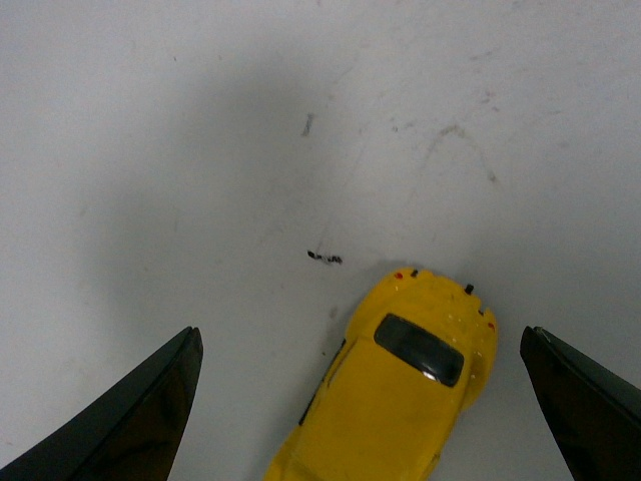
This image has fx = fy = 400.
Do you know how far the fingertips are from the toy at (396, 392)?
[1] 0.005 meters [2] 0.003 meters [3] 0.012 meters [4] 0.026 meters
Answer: 4
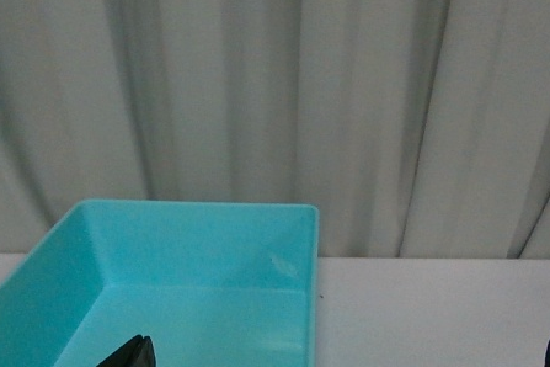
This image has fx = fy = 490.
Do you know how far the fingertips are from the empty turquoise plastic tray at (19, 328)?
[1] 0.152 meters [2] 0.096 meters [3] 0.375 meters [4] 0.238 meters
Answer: 3
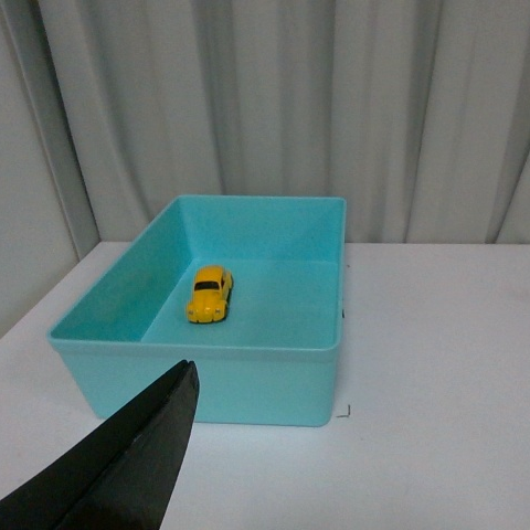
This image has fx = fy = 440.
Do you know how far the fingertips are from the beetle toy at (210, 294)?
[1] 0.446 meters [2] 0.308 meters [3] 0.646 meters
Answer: 1
